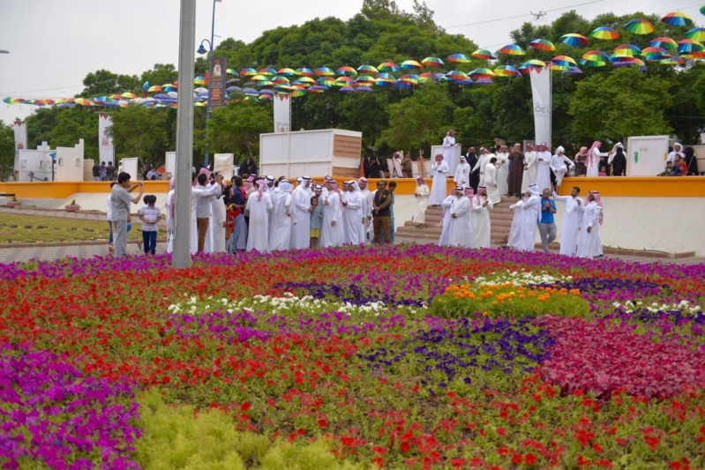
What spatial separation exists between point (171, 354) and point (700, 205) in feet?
51.6

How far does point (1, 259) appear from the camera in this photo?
14.9 m

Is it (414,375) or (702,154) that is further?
(702,154)

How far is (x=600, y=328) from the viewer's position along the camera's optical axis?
7.73 metres

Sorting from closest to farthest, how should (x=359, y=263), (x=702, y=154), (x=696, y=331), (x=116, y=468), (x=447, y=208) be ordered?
(x=116, y=468), (x=696, y=331), (x=359, y=263), (x=447, y=208), (x=702, y=154)

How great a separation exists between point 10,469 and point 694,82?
95.7ft

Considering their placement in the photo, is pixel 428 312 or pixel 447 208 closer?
pixel 428 312

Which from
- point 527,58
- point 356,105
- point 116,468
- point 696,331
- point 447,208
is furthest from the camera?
point 356,105

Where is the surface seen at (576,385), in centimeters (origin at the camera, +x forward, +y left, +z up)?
(583, -157, -106)

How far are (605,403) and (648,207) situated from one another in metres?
15.3

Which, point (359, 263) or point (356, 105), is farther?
point (356, 105)

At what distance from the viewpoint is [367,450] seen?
4.62 metres

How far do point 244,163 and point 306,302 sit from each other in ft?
66.2

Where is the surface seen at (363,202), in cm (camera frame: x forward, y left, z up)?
(1856, -24, 73)

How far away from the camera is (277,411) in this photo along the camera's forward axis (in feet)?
17.3

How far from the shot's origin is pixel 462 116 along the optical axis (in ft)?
118

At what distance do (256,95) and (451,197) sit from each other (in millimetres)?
24641

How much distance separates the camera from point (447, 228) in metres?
17.9

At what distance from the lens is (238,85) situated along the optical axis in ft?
165

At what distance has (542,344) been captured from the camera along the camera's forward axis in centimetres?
712

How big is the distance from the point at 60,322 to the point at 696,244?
599 inches

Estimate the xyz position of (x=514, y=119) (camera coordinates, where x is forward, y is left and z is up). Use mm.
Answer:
(33219, -6491, 4621)

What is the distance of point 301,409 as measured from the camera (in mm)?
5211
